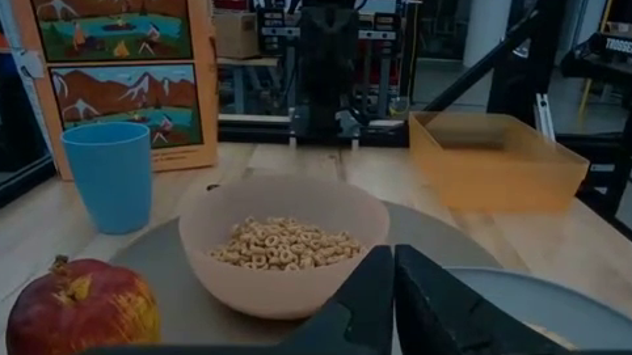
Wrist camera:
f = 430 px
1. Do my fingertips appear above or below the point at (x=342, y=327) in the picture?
Above.
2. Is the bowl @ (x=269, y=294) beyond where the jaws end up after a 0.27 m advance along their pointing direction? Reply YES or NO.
NO.
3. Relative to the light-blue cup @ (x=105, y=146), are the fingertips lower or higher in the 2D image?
Lower.
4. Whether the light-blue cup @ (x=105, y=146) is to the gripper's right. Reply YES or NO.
NO.
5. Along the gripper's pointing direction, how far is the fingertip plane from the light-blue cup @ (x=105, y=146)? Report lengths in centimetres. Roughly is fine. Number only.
29
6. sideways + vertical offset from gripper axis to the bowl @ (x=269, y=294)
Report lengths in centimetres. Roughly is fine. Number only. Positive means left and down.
7, 11
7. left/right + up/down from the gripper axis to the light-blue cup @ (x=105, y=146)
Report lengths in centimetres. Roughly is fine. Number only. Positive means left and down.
25, 4
